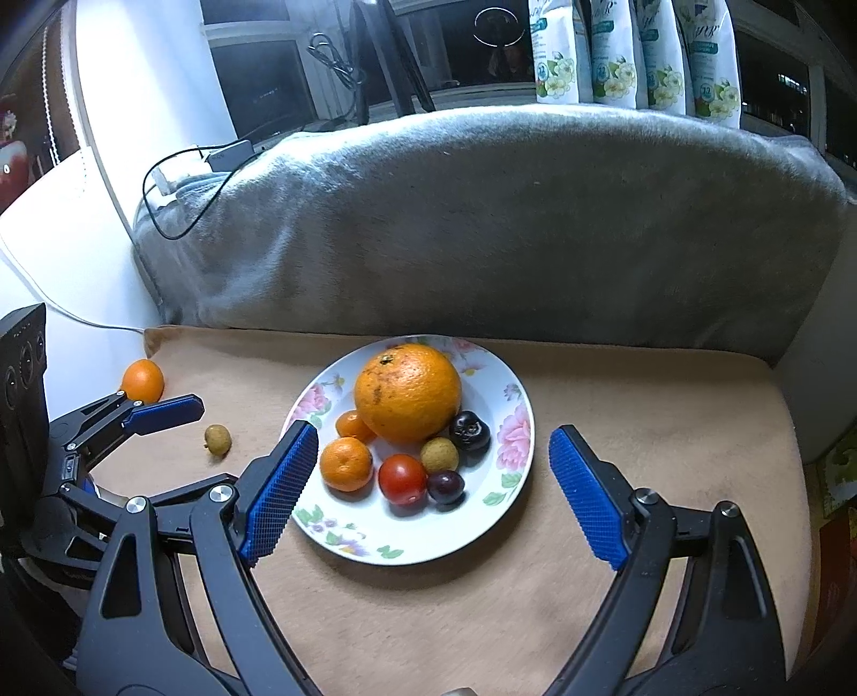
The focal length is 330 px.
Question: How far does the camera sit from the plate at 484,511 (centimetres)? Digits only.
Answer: 16.2

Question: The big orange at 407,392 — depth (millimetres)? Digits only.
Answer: 197

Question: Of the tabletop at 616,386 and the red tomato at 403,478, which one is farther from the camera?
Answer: tabletop

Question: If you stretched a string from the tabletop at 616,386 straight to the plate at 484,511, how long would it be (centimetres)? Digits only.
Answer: 13.3

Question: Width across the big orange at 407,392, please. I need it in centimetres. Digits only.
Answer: 6.8

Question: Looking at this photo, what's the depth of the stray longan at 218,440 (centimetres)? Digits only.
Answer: 24.4

